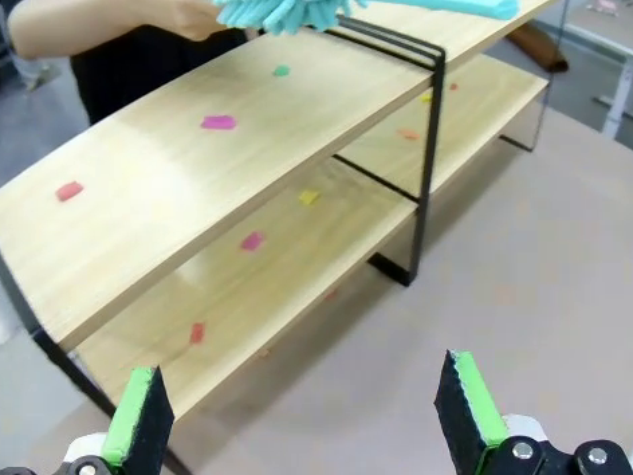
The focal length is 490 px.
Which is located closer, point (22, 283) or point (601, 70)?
point (22, 283)

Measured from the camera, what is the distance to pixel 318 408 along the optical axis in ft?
1.89

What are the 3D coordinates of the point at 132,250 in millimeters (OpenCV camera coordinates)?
(-122, 8, 308)

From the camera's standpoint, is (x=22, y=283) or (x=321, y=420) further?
(x=321, y=420)

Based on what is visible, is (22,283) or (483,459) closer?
(483,459)

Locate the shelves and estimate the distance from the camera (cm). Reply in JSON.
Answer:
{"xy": [209, 175], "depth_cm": 35.2}

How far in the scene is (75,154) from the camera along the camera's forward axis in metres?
0.38

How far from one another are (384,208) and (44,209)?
37.3cm

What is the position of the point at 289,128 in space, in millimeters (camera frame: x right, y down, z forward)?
(-22, -87, 383)

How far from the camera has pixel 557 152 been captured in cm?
87.5

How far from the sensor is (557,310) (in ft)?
2.12

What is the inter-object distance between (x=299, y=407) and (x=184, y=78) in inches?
15.85

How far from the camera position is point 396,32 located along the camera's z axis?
1.497ft

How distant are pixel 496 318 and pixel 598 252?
23.5 centimetres

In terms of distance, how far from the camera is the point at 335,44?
472mm

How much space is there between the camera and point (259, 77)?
1.443 feet

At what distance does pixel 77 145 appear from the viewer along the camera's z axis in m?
0.39

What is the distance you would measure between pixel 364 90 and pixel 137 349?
0.33m
